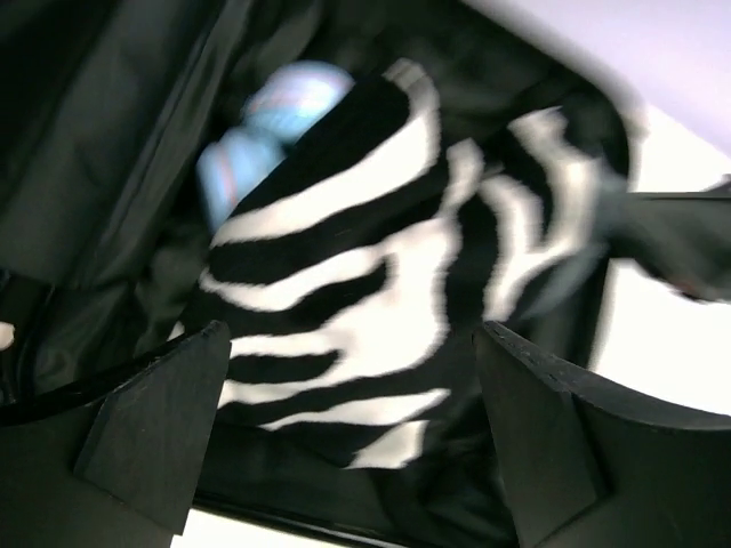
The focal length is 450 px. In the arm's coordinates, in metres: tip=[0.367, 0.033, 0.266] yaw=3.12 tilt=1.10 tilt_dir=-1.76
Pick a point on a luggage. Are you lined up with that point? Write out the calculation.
Luggage: pixel (120, 88)
Going straight down, the gripper lands at: (284, 347)
Offset right in the image ~ -0.115 m
Offset up in the image ~ 0.165 m
Image right, in the arm's axes = (cos(yaw), sin(yaw)) = (cos(3.12), sin(3.12)) = (-1.000, 0.022)
Image up, in the arm's axes = (-sin(yaw), cos(yaw)) = (-0.022, -1.000)
Move = offset right * image right + offset up * image up = -0.115 * (-1.000, 0.022) + 0.165 * (-0.022, -1.000) = (0.111, -0.168) m
New position = tip + move = (0.367, 0.033) + (0.111, -0.168) = (0.478, -0.135) m
Length of the move = sqrt(0.111**2 + (-0.168)**2) = 0.201 m
Lined up (within 0.02 m)? 0.201 >= 0.02, so no
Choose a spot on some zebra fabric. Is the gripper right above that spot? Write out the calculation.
Zebra fabric: pixel (356, 271)
Going straight down, the gripper lands at: (284, 347)
Offset right in the image ~ 0.048 m
Offset up in the image ~ 0.054 m
Image right, in the arm's axes = (cos(yaw), sin(yaw)) = (cos(3.12), sin(3.12)) = (-1.000, 0.022)
Image up, in the arm's axes = (-sin(yaw), cos(yaw)) = (-0.022, -1.000)
Move = offset right * image right + offset up * image up = 0.048 * (-1.000, 0.022) + 0.054 * (-0.022, -1.000) = (-0.049, -0.053) m
New position = tip + move = (0.367, 0.033) + (-0.049, -0.053) = (0.318, -0.020) m
Length of the move = sqrt((-0.049)**2 + (-0.053)**2) = 0.072 m
Lined up (within 0.02 m)? 0.072 >= 0.02, so no
